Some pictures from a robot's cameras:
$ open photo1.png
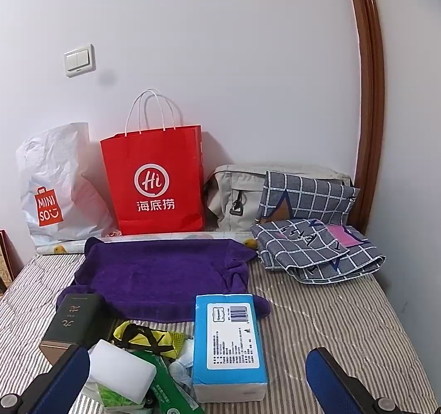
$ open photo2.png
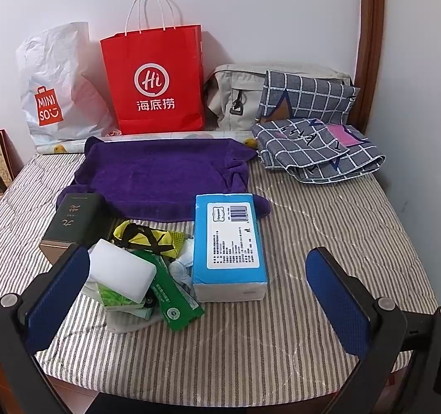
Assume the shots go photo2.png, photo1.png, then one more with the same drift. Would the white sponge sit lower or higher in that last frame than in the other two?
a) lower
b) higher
a)

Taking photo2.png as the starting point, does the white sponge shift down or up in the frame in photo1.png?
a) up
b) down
b)

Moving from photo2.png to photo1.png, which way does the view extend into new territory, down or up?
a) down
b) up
b)

